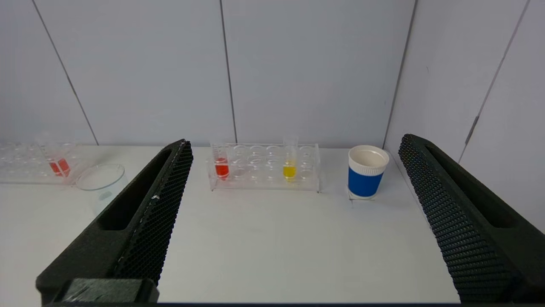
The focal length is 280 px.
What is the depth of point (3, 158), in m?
0.721
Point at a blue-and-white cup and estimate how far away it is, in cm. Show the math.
Pixel: (368, 157)
Endpoints: (368, 199), (369, 145)
Span in the image = √((369 − 368)² + (199 − 145)²) = 54 px
Physical span ≈ 10.7 cm
Depth = focal length × physical span ÷ span in the image = 280 × 10.7 ÷ 54 = 55.5 cm
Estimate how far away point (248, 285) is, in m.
0.422
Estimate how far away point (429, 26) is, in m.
0.510
